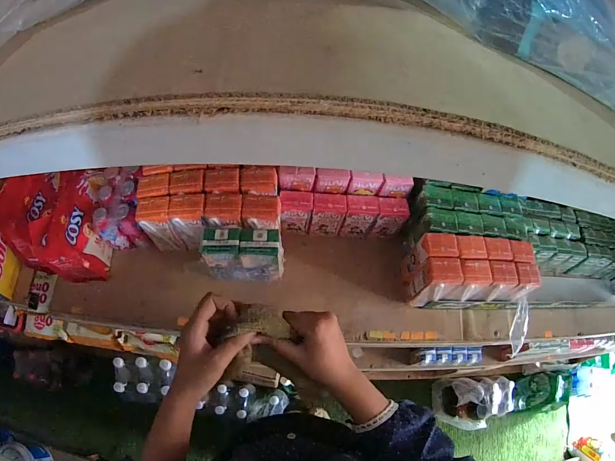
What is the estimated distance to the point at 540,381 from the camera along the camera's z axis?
1232mm

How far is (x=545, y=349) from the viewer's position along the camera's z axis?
2.696ft

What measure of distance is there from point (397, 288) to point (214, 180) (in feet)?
1.097

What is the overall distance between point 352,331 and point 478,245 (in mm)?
236

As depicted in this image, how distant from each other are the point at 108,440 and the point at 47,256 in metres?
1.285

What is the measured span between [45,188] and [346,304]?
562mm

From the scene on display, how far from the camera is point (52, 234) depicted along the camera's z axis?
428 millimetres

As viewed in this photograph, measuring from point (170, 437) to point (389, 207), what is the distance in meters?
0.443

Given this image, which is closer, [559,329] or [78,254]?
[78,254]

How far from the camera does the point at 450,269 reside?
17.27 inches

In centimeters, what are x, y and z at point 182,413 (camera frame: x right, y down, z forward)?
(-13.8, 20.5, 32.6)

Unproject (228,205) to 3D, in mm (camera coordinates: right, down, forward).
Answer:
(-107, -35, 456)

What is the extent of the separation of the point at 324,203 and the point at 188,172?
0.675ft

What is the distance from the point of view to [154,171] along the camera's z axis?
0.474 meters

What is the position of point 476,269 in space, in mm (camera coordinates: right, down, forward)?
(242, 49, 443)

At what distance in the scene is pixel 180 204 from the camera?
1.474ft

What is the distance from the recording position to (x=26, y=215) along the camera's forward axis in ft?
1.353

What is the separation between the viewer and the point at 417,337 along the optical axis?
51.5 cm

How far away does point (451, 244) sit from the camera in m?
0.458
